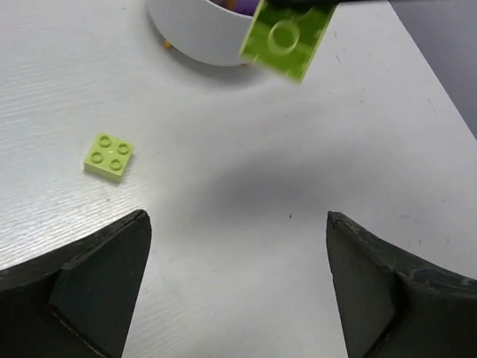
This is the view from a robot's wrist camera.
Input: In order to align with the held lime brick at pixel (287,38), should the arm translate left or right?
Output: Compared with the jaws, the held lime brick at pixel (287,38) is off to the right.
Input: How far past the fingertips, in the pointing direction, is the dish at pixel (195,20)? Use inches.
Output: Looking down the gripper's axis, the fingertips are behind the dish at pixel (195,20) by 9.0 in.
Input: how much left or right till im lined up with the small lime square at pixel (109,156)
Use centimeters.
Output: I need to move sideways to line up with the small lime square at pixel (109,156), and the move is 11.3 cm to the left.
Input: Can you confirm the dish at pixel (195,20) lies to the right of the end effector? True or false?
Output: false
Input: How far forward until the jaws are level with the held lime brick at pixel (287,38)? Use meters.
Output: In the gripper's forward direction, the gap from the tips to the held lime brick at pixel (287,38) measures 0.066 m.
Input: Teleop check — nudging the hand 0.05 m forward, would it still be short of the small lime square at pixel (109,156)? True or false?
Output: true
